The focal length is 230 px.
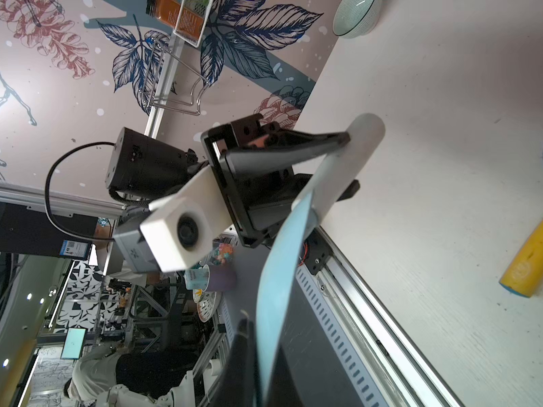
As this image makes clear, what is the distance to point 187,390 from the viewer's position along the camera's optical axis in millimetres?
873

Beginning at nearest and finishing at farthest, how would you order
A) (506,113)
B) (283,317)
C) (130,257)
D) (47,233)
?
(283,317), (130,257), (506,113), (47,233)

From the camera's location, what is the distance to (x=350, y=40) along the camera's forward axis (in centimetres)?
56.9

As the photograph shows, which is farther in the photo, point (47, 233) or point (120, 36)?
point (47, 233)

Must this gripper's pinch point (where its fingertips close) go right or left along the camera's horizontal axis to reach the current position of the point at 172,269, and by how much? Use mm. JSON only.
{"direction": "left", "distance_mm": 53}

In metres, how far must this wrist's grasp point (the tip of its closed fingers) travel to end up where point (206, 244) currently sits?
0.07

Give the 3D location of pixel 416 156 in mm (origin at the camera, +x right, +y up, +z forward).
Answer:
(238, 72, 390)

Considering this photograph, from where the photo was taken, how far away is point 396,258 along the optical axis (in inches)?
15.16

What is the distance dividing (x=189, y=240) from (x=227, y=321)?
752mm

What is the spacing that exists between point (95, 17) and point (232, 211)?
592 millimetres

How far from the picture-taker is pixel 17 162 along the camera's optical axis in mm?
544

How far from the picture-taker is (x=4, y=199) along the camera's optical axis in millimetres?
562

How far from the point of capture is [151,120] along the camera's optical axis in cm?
57.6

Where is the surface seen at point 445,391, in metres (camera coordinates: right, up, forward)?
(0.221, -0.224, 0.307)

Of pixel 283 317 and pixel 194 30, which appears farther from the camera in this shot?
pixel 194 30

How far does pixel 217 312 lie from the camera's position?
86.4 centimetres

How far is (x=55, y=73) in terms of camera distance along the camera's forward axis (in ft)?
1.61

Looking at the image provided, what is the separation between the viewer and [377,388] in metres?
0.37

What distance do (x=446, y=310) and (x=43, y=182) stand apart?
915mm

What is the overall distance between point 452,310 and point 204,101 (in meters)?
0.66

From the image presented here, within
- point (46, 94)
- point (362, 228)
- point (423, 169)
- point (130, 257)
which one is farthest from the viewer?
point (46, 94)

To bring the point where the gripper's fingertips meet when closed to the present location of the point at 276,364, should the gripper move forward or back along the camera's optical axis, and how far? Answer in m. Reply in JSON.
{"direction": "back", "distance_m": 0.026}

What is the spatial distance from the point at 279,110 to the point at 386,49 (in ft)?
1.04

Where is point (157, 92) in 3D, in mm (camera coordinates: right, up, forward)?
(-287, 259, 556)

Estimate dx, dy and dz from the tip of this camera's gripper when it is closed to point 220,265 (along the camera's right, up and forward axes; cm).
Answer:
(-18.1, -15.8, 72.0)

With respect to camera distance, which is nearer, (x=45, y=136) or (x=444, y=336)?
(x=444, y=336)

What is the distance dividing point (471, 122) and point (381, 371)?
0.37 meters
